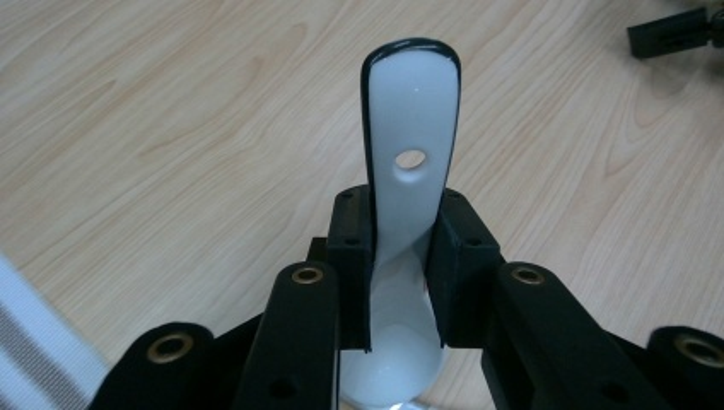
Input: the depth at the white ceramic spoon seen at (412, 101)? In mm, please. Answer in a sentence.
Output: From where the picture was taken, the white ceramic spoon seen at (412, 101) is about 77 mm away.
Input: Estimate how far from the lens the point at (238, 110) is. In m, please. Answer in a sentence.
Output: From the viewpoint of this photo, the point at (238, 110) is 0.235 m away.
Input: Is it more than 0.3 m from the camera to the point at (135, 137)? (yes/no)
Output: no
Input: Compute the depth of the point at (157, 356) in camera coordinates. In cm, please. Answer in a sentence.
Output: The point at (157, 356) has a depth from the camera of 5.7 cm.
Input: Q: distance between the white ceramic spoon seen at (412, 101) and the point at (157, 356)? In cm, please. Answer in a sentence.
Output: The white ceramic spoon seen at (412, 101) and the point at (157, 356) are 6.5 cm apart.
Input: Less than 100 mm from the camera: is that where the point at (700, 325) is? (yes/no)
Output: no
